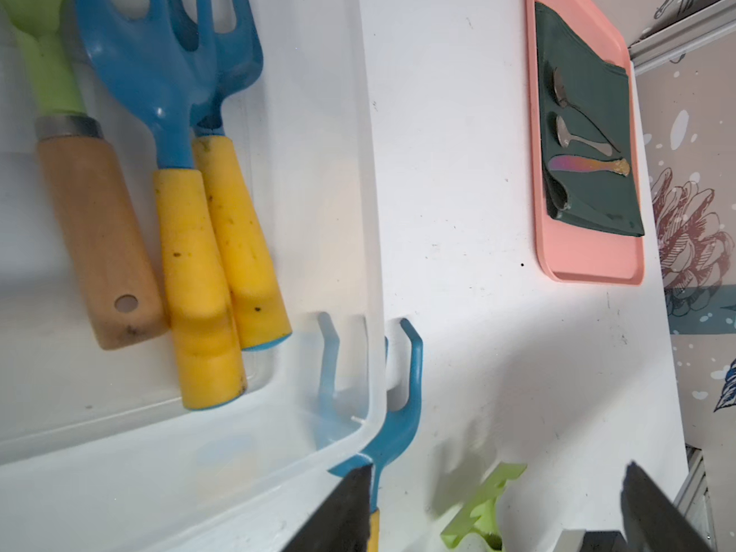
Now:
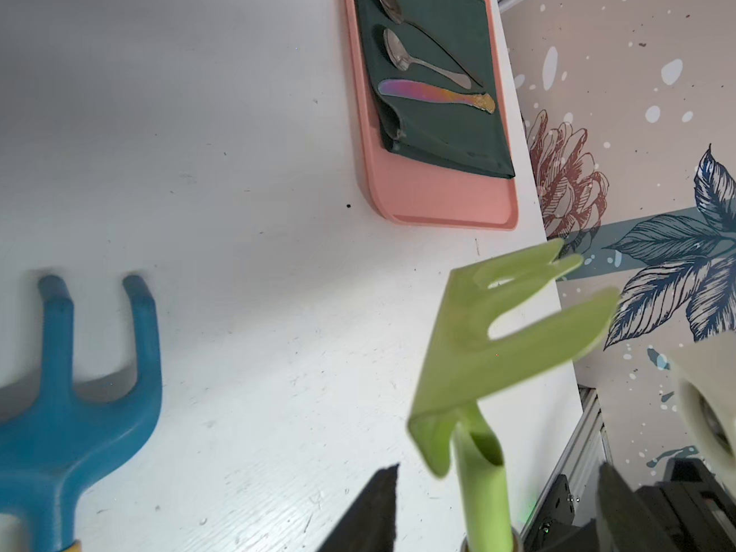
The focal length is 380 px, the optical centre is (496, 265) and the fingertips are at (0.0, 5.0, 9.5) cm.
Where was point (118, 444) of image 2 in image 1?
[400, 441]
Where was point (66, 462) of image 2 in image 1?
[379, 449]
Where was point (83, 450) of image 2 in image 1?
[386, 442]
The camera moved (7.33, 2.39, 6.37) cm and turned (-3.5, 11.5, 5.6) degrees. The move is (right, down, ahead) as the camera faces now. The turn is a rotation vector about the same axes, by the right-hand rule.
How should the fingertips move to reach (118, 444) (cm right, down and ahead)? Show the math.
Match in image 1: (400, 441)
Lens distortion: small
With the camera's turn undone = (400, 441) rotated by (3.5, -11.5, -5.6) degrees = (335, 437)
Shift in x = 335 - 118 = 217 px
Pixels from centre = 335 - 496 = -161 px
Depth = (focal length * move right - pixels from centre * move ahead) / shift = (380 * 7.33 - (-161) * 6.37) / 217 = (2785.4 - (-1025.57)) / 217 = 3810.97 / 217 = 17.6 cm
Right of the camera ~ -17.6 cm
Down from the camera ~ 7.8 cm
From the fingertips = (right, down, depth) - fingertips = (-17.6, 7.8, 17.6) - (0.0, 5.0, 9.5) = (-17.6, 2.8, 8.1) cm
Is that point where the fingertips would close? no
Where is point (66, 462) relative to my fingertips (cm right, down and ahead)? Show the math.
Match in image 1: (379, 449)
Lens distortion: small
With the camera's turn undone = (379, 449) rotated by (3.5, -11.5, -5.6) degrees = (313, 449)
Shift in x = 313 - 66 = 247 px
Pixels from centre = 313 - 496 = -183 px
Depth = (focal length * move right - pixels from centre * move ahead) / shift = (380 * 7.33 - (-183) * 6.37) / 247 = (2785.4 - (-1165.71)) / 247 = 3951.11 / 247 = 16.0 cm
Right of the camera ~ -18.2 cm
Down from the camera ~ 7.8 cm
From the fingertips = (right, down, depth) - fingertips = (-18.2, 7.8, 16.0) - (0.0, 5.0, 9.5) = (-18.2, 2.8, 6.5) cm
Is that point where the fingertips would close? no
